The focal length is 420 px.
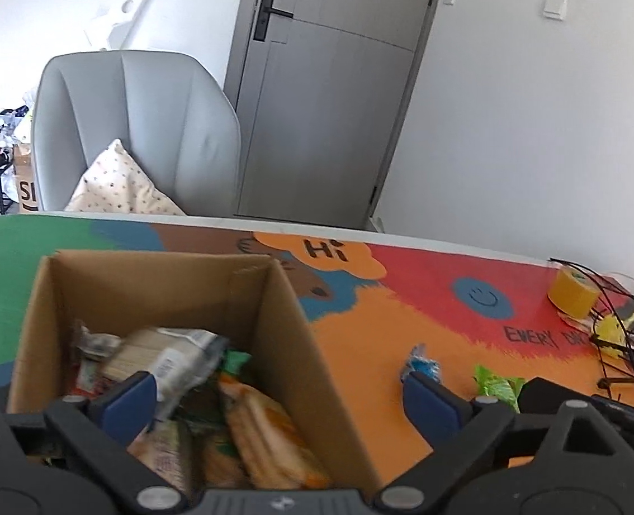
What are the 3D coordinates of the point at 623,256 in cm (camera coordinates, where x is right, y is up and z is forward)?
(74.8, 1.3, 81.0)

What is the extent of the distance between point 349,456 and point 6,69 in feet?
6.799

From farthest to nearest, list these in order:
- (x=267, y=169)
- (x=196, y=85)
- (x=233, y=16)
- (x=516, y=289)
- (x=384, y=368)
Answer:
(x=267, y=169) > (x=233, y=16) > (x=196, y=85) > (x=516, y=289) > (x=384, y=368)

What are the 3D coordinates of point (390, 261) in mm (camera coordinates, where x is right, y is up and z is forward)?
(97, -5, 545)

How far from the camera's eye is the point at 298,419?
0.761 ft

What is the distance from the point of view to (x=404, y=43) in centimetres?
177.4

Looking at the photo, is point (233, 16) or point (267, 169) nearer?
point (233, 16)

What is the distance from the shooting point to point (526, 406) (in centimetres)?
17.2

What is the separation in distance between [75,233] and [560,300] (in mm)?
673

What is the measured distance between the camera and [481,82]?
139.4 cm

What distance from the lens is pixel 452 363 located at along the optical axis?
399 millimetres

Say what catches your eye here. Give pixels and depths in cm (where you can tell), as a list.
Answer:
- grey armchair (136,127): 79.9 cm
- blue packet (421,366)
- green packet (500,385): 34.0 cm
- open cardboard box (287,295): 25.8 cm

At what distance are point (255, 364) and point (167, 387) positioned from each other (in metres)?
0.106

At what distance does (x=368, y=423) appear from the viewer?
311 millimetres

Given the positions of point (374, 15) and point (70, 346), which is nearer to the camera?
point (70, 346)

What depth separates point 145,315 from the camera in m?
0.268

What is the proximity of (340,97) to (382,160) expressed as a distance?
1.335ft

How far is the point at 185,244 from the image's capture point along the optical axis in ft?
1.507
